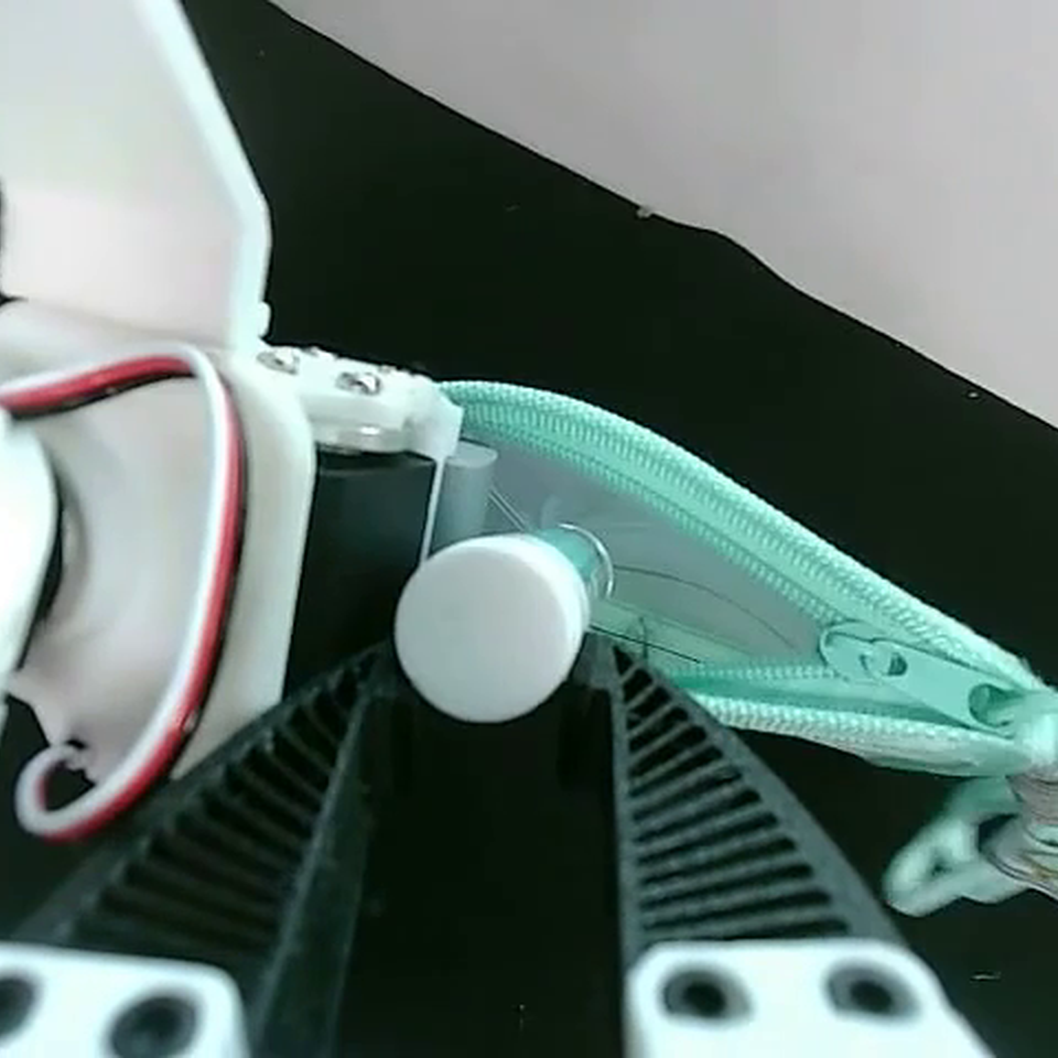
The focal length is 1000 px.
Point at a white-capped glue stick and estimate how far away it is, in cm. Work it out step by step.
Position in the image: (494, 611)
Endpoints: (418, 573), (578, 653)
Size in pixels = sqrt((578 - 418)**2 + (653 - 573)**2) = 179 px
Actual size ~ 2.3 cm
Distance from the camera = focal length * actual size / size in pixels = 1000 * 2.3 / 179 = 12.8 cm
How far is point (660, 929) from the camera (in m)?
0.09
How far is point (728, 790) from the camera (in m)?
0.10
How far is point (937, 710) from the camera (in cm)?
19.7
